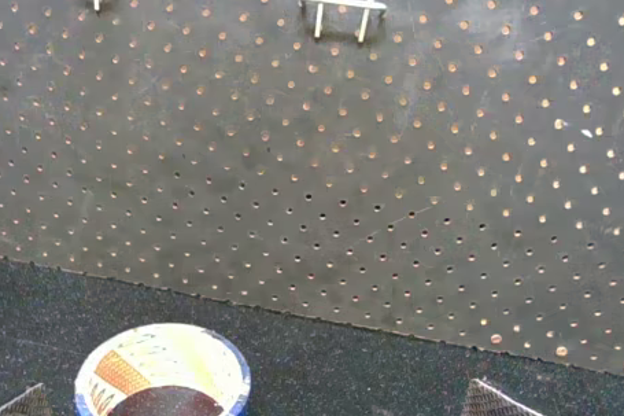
[INFO] L/R offset to the pegboard @ [423, 183] (inches; use signs: + is left): -4
[INFO] fingertip plane to the pegboard @ [423, 183] (inches): 9
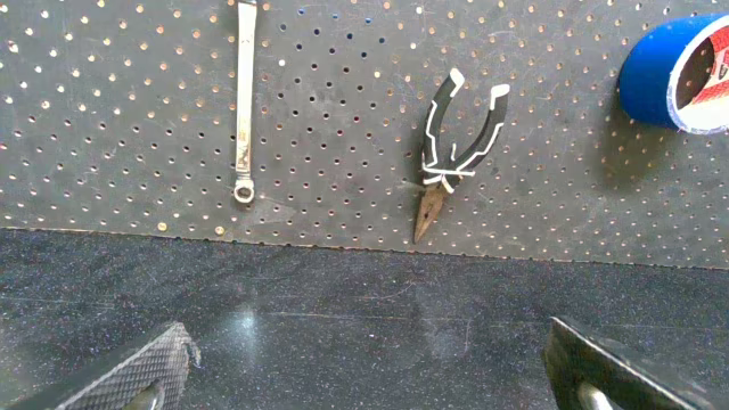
[INFO] L/R offset to the pegboard @ [596, 187] (inches; positive means left): -9
[INFO] fingertip plane to the blue tape roll @ [658, 56] (inches): 10
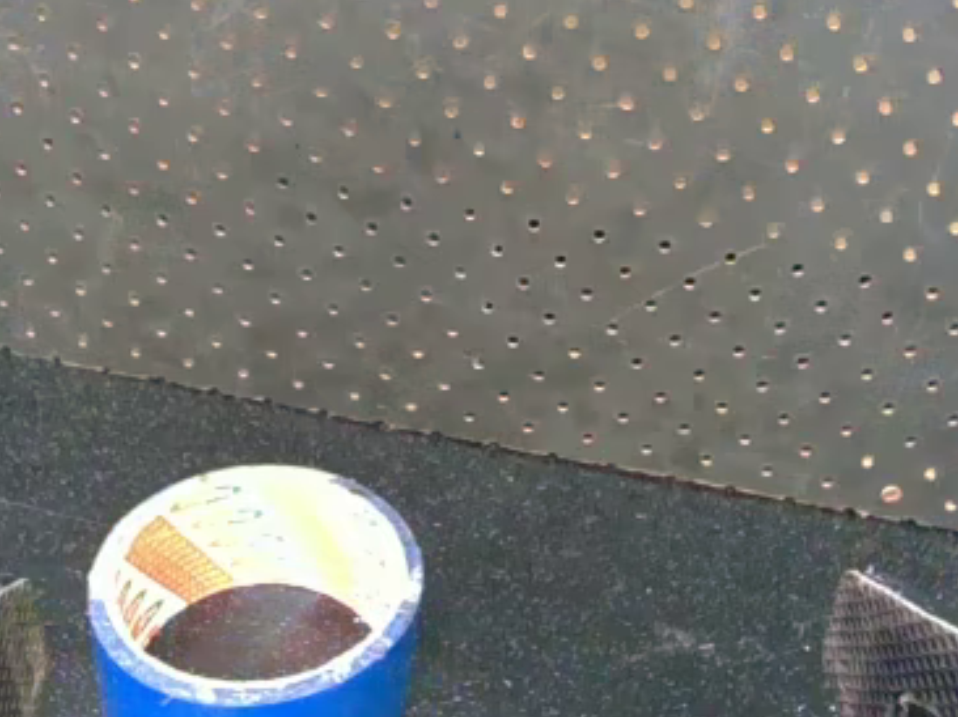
[INFO] L/R offset to the pegboard @ [752, 197] (inches; count left as positive): -4
[INFO] fingertip plane to the pegboard @ [752, 197] (inches): 9
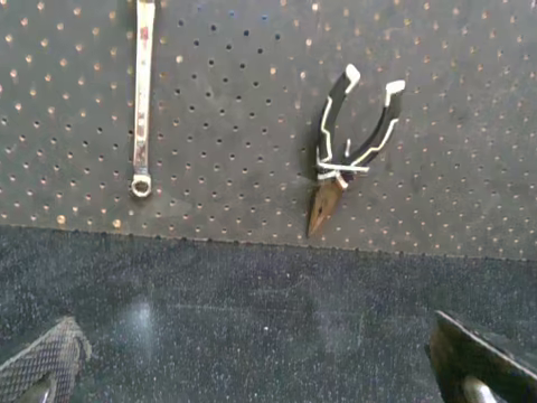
[INFO] L/R offset to the pegboard @ [488, 183] (inches; count left as positive): -9
[INFO] fingertip plane to the wrench @ [137, 188] (inches): 9
